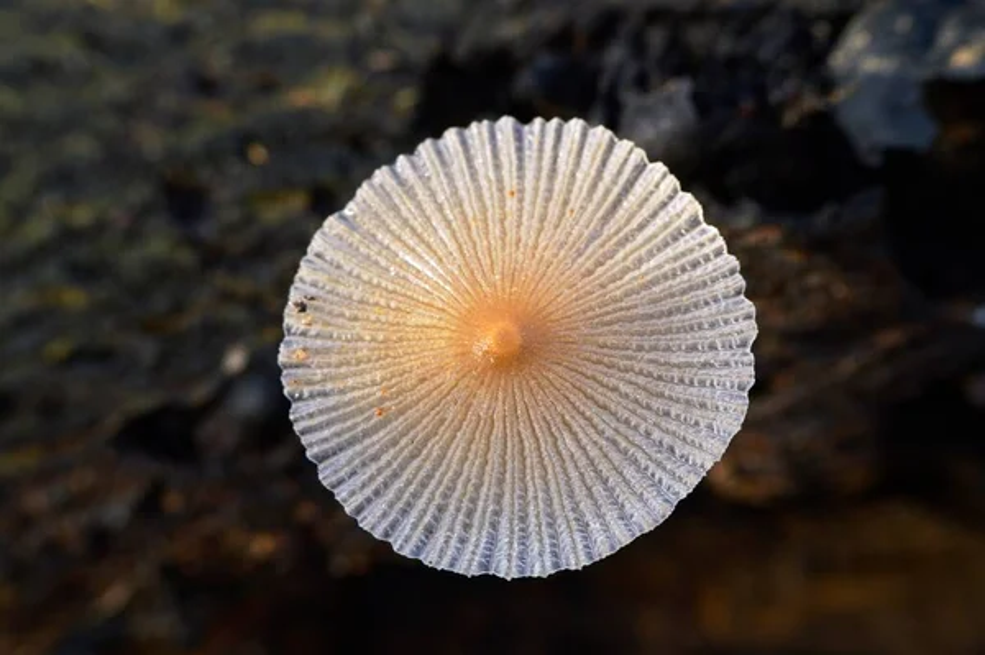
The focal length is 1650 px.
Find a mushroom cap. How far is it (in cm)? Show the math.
Location: (516, 348)
Opposite edges: (306, 447), (723, 250)
Apparent size = sqrt((723 - 306)^2 + (447 - 250)^2) = 461 px
Actual size: about 1.9 cm
Distance = focal length * actual size / apparent size = 1650 * 1.9 / 461 = 6.8 cm
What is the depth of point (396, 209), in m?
0.07
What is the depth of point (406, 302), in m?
0.07
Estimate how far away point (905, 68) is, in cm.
8.0
